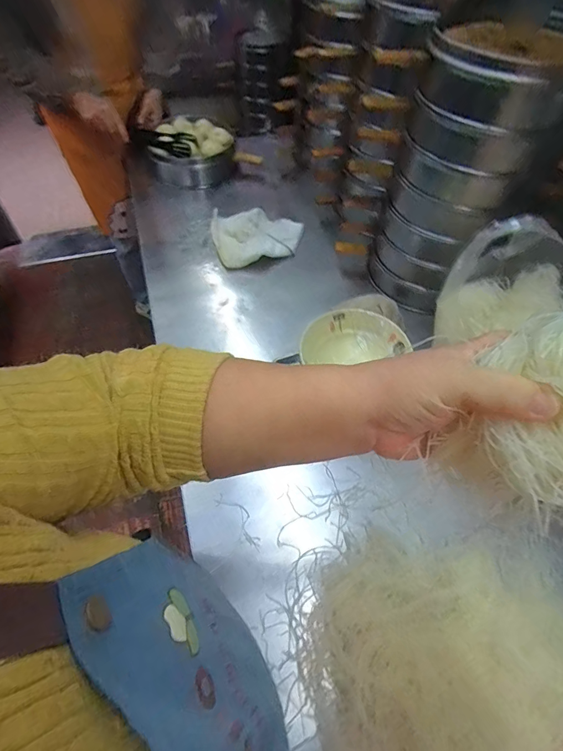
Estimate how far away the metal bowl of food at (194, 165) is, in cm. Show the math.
Endpoints: (147, 152), (235, 152)
Real size ≈ 24.6 cm
Size in pixels = 235 − 147 = 88 px
Focal length ≈ 390 px
Distance from the camera = focal length × real size ÷ size in pixels = 390 × 24.6 ÷ 88 = 109.0 cm
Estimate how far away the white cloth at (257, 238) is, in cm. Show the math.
Endpoints: (210, 233), (304, 229)
Real size ≈ 22.3 cm
Size in pixels = √((304 − 210)² + (233 − 229)²) = 94 px
Distance from the camera = focal length × real size ÷ size in pixels = 390 × 22.3 ÷ 94 = 92.5 cm
